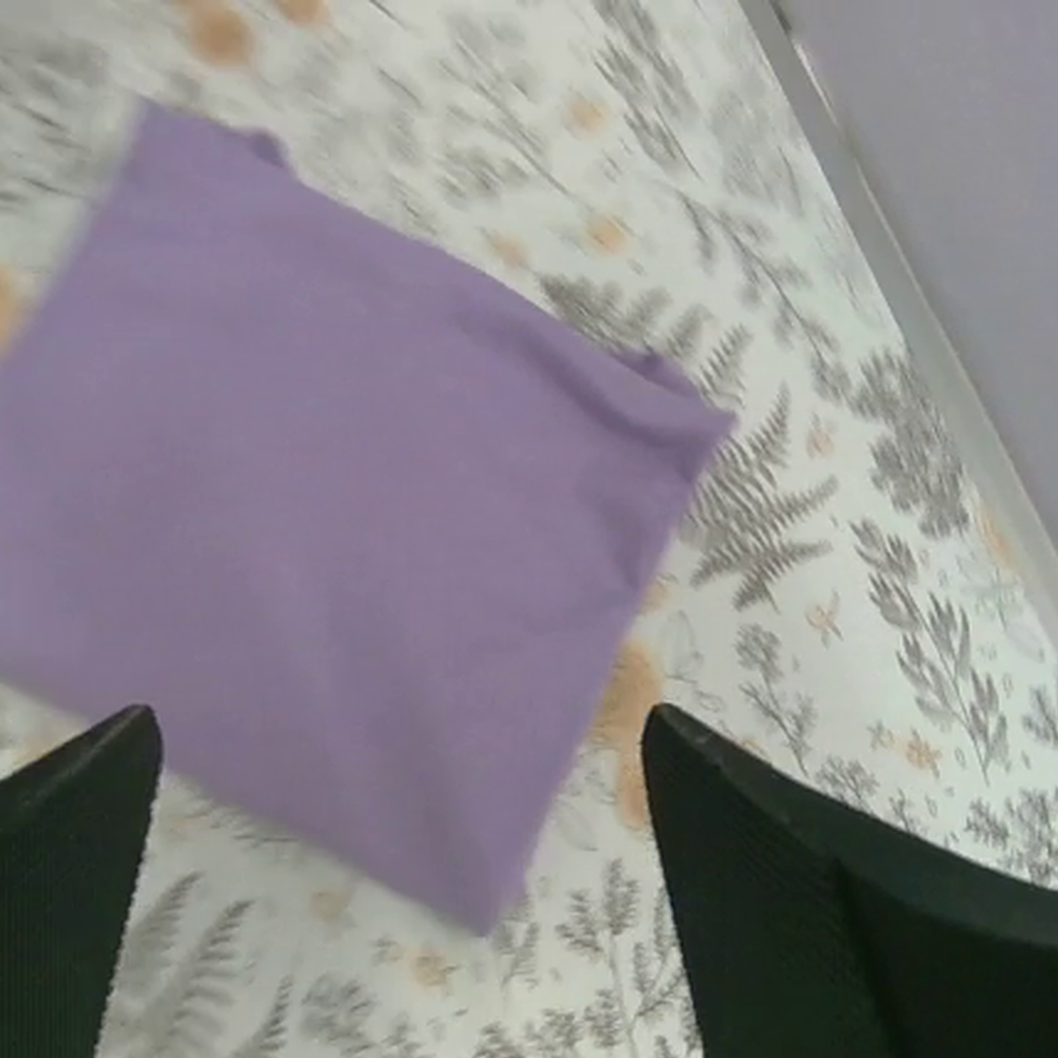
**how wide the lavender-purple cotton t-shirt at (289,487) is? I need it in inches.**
Approx. 10.0 inches

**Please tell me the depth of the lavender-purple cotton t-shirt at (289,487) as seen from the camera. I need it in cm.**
Approx. 36.5 centimetres

